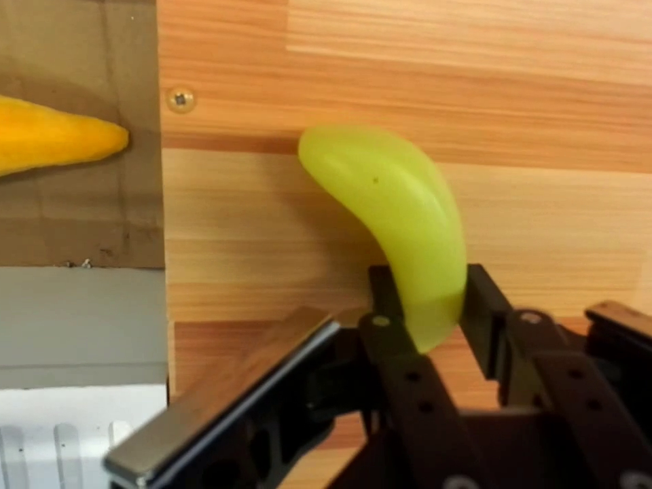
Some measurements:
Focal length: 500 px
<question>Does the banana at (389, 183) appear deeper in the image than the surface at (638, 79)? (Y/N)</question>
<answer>N</answer>
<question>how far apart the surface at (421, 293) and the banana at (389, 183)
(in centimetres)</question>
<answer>It's about 3.6 centimetres.</answer>
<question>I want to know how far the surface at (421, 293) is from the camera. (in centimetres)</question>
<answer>The surface at (421, 293) sits about 15.0 centimetres away.</answer>
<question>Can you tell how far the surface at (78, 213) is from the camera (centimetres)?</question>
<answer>Its depth is about 24.8 centimetres.</answer>
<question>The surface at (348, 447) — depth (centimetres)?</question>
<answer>Estimated at 21.1 centimetres.</answer>
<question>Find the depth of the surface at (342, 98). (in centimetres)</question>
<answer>I'd say 15.7 centimetres.</answer>
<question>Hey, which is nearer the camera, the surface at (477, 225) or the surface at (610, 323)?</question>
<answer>Closer: the surface at (610, 323)</answer>
